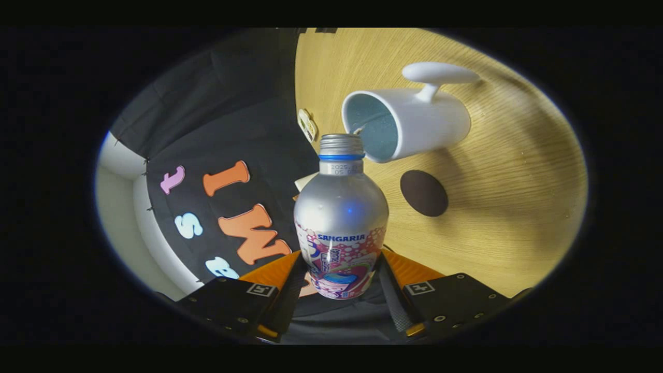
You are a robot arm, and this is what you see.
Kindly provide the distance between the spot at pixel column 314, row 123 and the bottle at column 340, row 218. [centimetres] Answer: From the spot at pixel column 314, row 123 to the bottle at column 340, row 218 it is 45.4 cm.
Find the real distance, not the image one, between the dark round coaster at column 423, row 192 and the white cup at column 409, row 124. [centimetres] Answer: As the crow flies, the dark round coaster at column 423, row 192 to the white cup at column 409, row 124 is 15.3 cm.
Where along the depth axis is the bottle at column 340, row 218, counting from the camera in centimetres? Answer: The range from the camera to the bottle at column 340, row 218 is 8.8 cm.
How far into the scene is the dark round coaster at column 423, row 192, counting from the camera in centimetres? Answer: By my estimate, the dark round coaster at column 423, row 192 is 21.5 cm from the camera.
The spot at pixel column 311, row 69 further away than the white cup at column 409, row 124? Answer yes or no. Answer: yes
